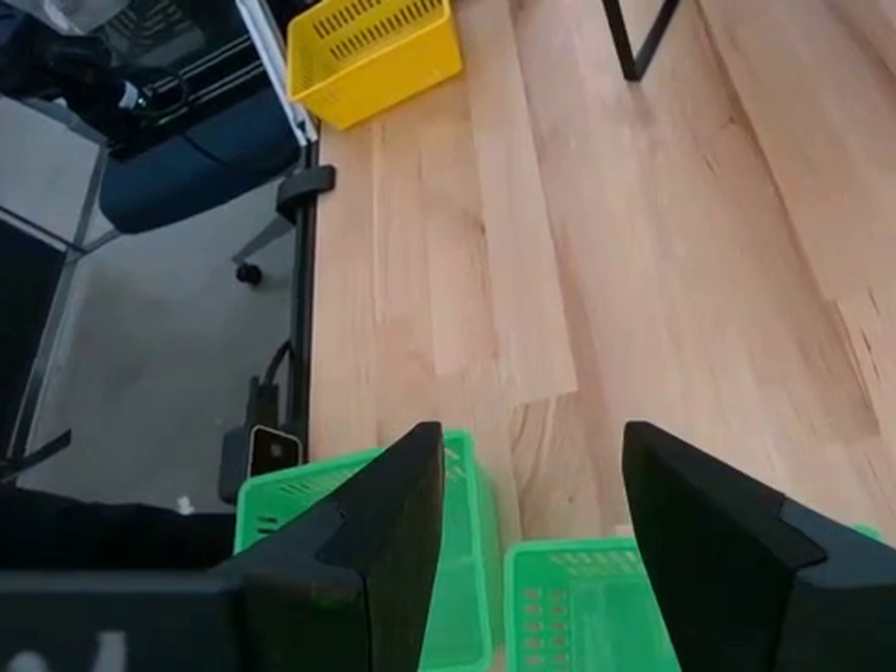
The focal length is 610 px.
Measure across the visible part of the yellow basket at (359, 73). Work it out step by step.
Physical span ≈ 15.4 cm
Opposite edges: (290, 64), (462, 64)
Span in pixels = 462 - 290 = 172 px
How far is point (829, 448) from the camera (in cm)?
28.9
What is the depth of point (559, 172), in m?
0.425
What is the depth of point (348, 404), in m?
0.420
